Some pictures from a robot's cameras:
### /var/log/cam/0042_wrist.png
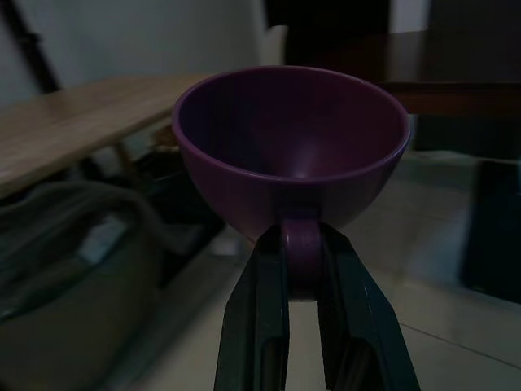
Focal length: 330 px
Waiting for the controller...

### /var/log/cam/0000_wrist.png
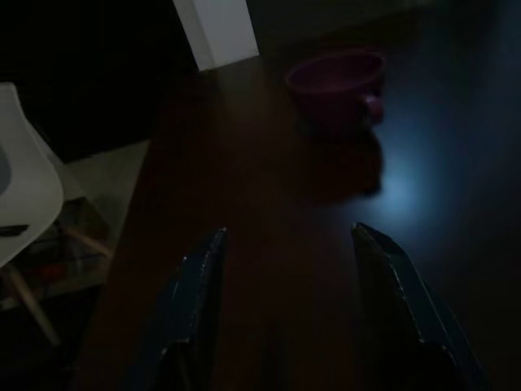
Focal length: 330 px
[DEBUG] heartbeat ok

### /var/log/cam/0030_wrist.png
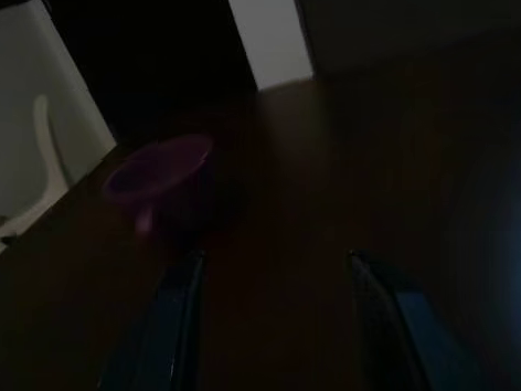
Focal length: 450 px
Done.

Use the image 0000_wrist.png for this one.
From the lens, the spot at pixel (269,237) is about 25.2 centimeters away.
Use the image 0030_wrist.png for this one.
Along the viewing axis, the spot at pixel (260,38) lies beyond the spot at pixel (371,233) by 73.1 centimeters.
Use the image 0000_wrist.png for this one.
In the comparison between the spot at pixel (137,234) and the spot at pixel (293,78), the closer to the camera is the spot at pixel (137,234).
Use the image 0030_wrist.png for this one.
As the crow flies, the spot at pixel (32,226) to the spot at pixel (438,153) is 50.0 centimeters.
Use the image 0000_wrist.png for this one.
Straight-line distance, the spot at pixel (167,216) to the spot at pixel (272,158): 12.1 centimeters.
